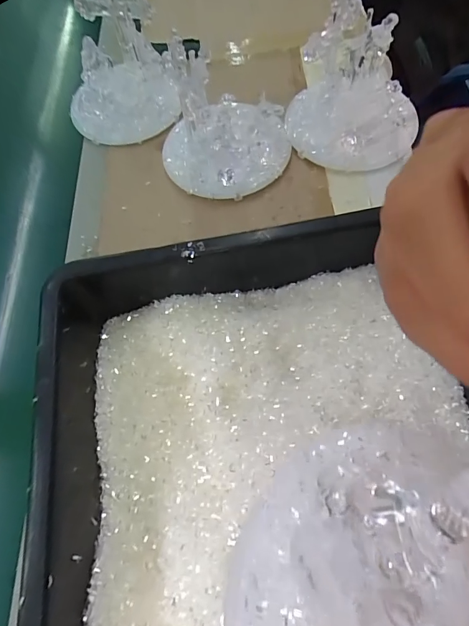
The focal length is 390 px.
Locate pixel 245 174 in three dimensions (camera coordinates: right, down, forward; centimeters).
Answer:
(1.1, -13.3, 37.0)

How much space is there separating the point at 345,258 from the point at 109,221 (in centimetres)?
23.5

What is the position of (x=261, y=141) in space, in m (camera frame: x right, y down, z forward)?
(0.027, -0.169, 0.378)

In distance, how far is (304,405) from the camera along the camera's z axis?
0.893 ft

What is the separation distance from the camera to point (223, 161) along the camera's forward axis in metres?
0.36

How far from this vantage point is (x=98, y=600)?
0.726 ft

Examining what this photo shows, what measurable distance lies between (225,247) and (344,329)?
0.11 meters

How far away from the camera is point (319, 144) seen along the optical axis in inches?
14.89

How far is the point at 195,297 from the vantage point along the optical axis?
0.29 m

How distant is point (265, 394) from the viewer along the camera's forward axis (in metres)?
0.28

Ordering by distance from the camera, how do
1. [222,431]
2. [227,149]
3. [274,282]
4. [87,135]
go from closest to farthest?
1. [222,431]
2. [274,282]
3. [227,149]
4. [87,135]

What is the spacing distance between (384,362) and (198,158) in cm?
25.4

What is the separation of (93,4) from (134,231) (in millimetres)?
232

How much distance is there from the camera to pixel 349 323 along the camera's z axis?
286 mm

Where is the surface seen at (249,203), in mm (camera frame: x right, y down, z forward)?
(15, -106, 374)

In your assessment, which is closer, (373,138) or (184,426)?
(184,426)

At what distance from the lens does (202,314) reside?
287mm

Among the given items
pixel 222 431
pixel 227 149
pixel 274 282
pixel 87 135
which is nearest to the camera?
pixel 222 431

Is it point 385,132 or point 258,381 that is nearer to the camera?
point 258,381

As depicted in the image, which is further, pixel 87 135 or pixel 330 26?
pixel 87 135

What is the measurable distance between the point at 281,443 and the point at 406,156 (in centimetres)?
29.7

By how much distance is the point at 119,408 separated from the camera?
271mm

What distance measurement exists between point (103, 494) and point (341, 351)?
0.606 ft
